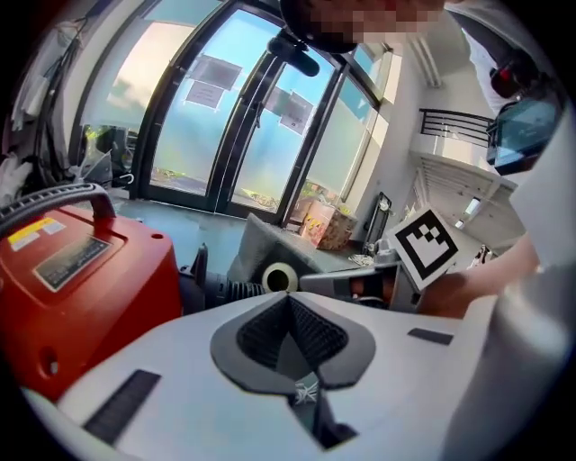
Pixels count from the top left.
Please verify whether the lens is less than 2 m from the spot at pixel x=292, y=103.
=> Yes
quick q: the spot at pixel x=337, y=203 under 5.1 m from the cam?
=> Yes
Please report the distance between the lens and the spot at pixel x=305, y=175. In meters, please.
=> 1.57
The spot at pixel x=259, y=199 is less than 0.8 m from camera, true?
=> No
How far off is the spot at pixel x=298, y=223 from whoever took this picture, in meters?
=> 1.83
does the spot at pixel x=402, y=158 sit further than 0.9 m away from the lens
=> Yes
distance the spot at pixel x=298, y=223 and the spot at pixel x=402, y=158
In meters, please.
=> 2.66
